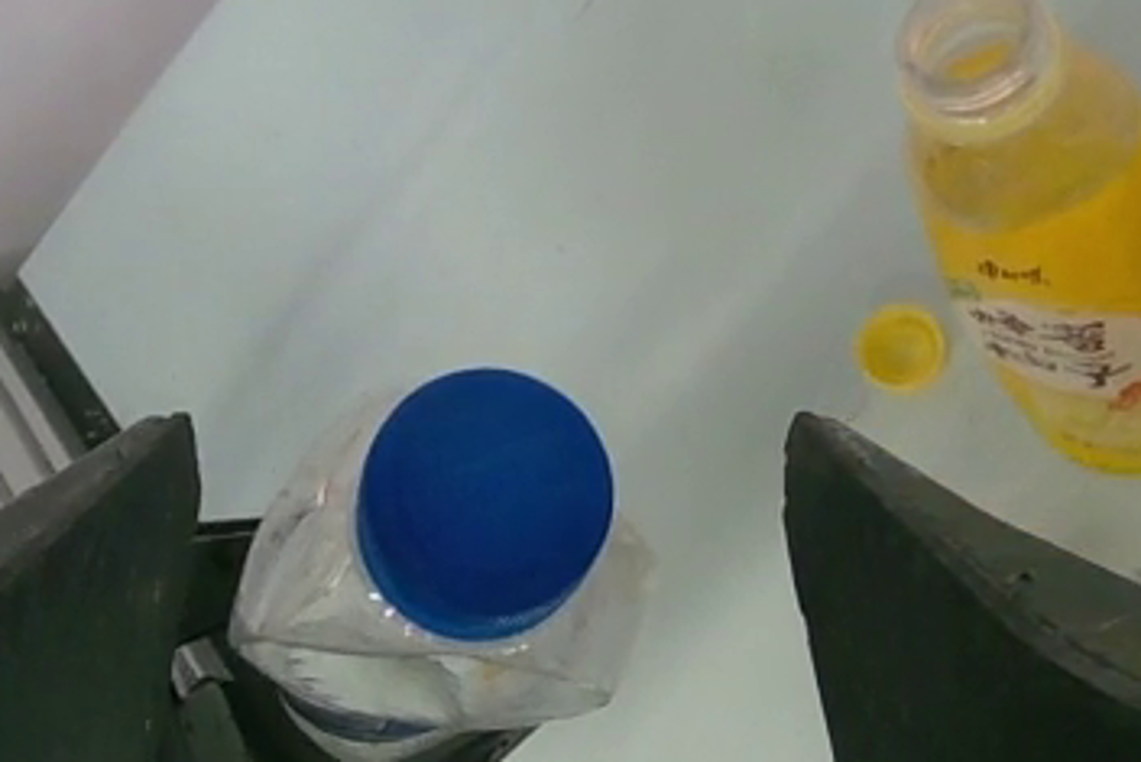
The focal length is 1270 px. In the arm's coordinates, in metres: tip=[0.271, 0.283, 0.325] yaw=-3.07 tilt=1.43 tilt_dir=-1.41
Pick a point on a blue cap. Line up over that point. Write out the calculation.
Blue cap: at (487, 478)
Spot straight below the gripper: (509, 456)
Error right in the image ≈ -0.003 m
Error up in the image ≈ -0.002 m
Image right, in the arm's axes = (cos(yaw), sin(yaw)) = (cos(-3.07), sin(-3.07)) = (-0.997, -0.072)
Image up, in the arm's axes = (-sin(yaw), cos(yaw)) = (0.072, -0.997)
Move = error right · image right + error up · image up = -0.003 · (-0.997, -0.072) + (-0.002) · (0.072, -0.997) = (0.003, 0.002) m
Goal = tip + move = (0.271, 0.283) + (0.003, 0.002) = (0.274, 0.285) m
Distance to move = √(0.003² + 0.002²) = 0.004 m
Already lined up (within 0.02 m)? 0.004 < 0.02, so yes
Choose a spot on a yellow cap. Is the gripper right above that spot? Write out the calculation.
Yellow cap: at (905, 348)
Spot straight below the gripper: (509, 456)
Error right in the image ≈ -0.018 m (as if seen from straight overhead; perspective puts the point's pixel right of the landing spot)
Error up in the image ≈ 0.143 m
Image right, in the arm's axes = (cos(yaw), sin(yaw)) = (cos(-3.07), sin(-3.07)) = (-0.997, -0.072)
Image up, in the arm's axes = (-sin(yaw), cos(yaw)) = (0.072, -0.997)
Move = error right · image right + error up · image up = -0.018 · (-0.997, -0.072) + 0.143 · (0.072, -0.997) = (0.028, -0.141) m
Goal = tip + move = (0.271, 0.283) + (0.028, -0.141) = (0.299, 0.142) m
Distance to move = √(0.028² + (-0.141)²) = 0.144 m
Lined up (within 0.02 m)? 0.144 ≥ 0.02, so no
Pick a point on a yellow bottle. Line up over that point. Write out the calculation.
Yellow bottle: at (1090, 290)
Spot straight below the gripper: (509, 456)
Error right in the image ≈ 0.055 m
Error up in the image ≈ 0.079 m
Image right, in the arm's axes = (cos(yaw), sin(yaw)) = (cos(-3.07), sin(-3.07)) = (-0.997, -0.072)
Image up, in the arm's axes = (-sin(yaw), cos(yaw)) = (0.072, -0.997)
Move = error right · image right + error up · image up = 0.055 · (-0.997, -0.072) + 0.079 · (0.072, -0.997) = (-0.049, -0.083) m
Goal = tip + move = (0.271, 0.283) + (-0.049, -0.083) = (0.222, 0.200) m
Distance to move = √((-0.049)² + (-0.083)²) = 0.096 m
Already lined up (within 0.02 m)? 0.096 ≥ 0.02, so no
